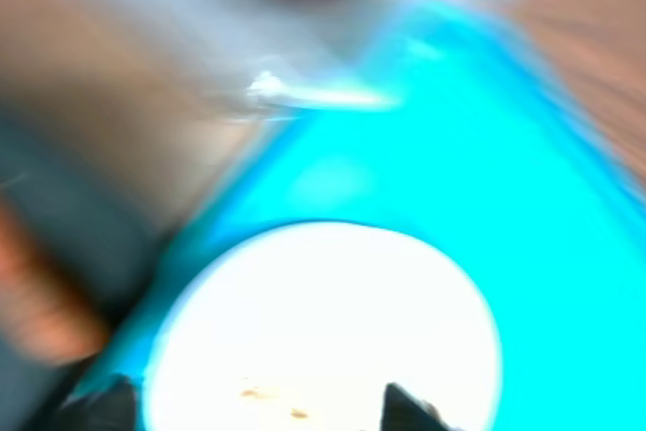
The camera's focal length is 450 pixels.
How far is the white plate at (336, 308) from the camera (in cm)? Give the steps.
Real size: about 20.9 cm
Edges: (146, 382), (489, 312)
Size in the image = sqrt((489 - 146)^2 + (382 - 312)^2) = 350 px
Distance from the camera = focal length * real size / size in the image = 450 * 20.9 / 350 = 26.9 cm
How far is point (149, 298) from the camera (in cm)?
23.7
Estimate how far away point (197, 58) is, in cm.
22.6
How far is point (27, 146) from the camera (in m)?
0.216
